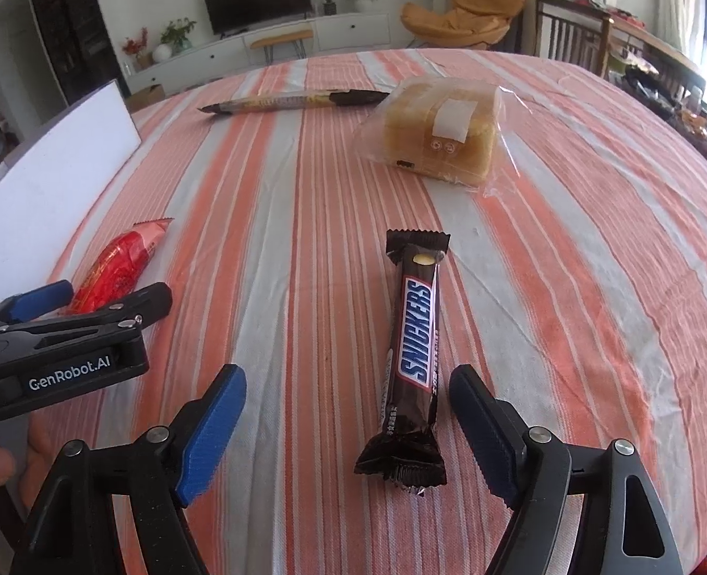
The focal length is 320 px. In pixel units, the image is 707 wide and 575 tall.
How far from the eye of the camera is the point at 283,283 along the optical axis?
0.158m

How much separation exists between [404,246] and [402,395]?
67 mm

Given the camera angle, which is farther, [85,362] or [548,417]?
[548,417]

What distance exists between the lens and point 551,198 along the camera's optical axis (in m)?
0.180

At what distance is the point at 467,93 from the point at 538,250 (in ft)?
0.369

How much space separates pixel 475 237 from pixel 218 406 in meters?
0.146

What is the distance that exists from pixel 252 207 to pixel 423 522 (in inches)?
7.74

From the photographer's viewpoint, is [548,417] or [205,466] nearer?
[205,466]

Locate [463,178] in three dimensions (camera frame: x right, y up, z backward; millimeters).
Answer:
(67, 65, -178)

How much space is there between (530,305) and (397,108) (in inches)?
5.29

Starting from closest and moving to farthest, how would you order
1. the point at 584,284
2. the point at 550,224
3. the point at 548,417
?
the point at 548,417, the point at 584,284, the point at 550,224

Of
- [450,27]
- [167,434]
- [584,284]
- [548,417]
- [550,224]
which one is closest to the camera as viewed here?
[167,434]

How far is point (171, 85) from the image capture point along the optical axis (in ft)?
6.747

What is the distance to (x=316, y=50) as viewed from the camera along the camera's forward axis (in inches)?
81.44

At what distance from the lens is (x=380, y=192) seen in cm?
19.5

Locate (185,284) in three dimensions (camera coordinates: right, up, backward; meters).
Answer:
(-0.095, 0.001, -0.165)

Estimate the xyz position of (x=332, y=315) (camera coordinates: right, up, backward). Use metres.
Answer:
(-0.010, -0.013, -0.145)

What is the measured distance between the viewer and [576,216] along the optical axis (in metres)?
0.168

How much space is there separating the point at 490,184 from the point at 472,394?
15.0 centimetres

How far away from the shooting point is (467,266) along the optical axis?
154mm

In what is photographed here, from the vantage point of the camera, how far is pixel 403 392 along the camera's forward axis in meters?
0.102

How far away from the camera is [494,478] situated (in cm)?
6.8

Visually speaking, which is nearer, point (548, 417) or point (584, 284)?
point (548, 417)
